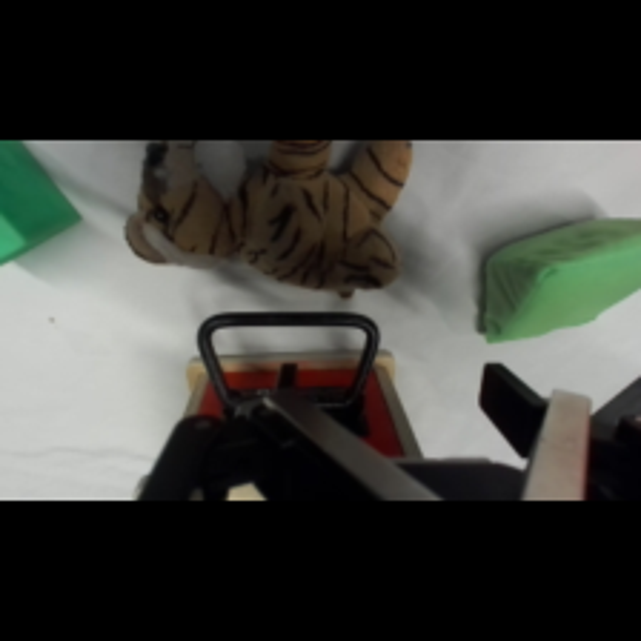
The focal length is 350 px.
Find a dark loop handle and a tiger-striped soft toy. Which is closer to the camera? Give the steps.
Dark loop handle: pixel (204, 336), depth ~ 19.6 cm
Tiger-striped soft toy: pixel (296, 221), depth ~ 13.8 cm
Comparison: 13.8 < 19.6
Closer to the camera: tiger-striped soft toy
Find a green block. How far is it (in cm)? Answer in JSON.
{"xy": [568, 276], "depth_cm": 18.1}
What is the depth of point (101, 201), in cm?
20.6
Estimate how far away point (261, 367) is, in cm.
25.6
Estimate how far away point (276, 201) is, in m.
0.135
